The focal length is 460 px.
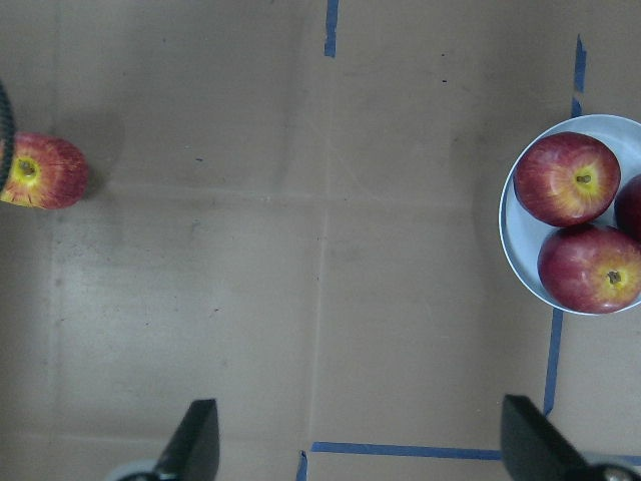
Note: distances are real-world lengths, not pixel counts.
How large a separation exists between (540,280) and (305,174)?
0.237 meters

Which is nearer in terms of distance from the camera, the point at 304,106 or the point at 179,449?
the point at 179,449

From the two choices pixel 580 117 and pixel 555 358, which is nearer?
pixel 580 117

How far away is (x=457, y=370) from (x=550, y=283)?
121 mm

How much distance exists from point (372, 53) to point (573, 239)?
24.1 centimetres

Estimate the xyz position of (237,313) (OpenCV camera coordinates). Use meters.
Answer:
(-0.084, 0.072, 0.440)

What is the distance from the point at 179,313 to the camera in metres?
0.439

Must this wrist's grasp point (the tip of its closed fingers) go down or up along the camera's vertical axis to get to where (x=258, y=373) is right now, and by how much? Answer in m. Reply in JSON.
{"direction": "down", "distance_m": 0.070}

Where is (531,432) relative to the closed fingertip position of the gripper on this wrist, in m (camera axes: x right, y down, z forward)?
(0.044, -0.008, -0.036)

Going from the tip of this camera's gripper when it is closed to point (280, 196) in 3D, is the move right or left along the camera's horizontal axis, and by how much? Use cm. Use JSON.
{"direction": "left", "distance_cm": 5.4}

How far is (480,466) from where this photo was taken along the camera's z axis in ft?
1.498

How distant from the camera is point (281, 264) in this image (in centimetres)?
43.8

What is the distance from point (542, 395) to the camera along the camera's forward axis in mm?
454

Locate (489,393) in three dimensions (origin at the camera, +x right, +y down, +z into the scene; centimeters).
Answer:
(15.9, 15.2, 45.2)

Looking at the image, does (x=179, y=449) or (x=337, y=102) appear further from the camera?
(x=337, y=102)

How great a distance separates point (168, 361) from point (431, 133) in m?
0.329

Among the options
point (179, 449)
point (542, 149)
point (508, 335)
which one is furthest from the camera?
point (508, 335)

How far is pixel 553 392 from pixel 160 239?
407 mm

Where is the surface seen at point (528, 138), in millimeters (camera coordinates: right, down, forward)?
(190, -93, 436)

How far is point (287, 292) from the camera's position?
0.440m

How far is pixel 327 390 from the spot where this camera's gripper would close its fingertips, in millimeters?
301

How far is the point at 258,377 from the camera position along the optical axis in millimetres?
445

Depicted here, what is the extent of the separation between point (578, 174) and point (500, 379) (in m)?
0.208

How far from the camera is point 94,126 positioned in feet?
1.400

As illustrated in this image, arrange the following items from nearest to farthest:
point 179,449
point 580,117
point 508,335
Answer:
point 179,449, point 580,117, point 508,335

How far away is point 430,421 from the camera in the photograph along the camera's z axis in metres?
0.452

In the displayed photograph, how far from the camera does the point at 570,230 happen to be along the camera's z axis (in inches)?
15.63
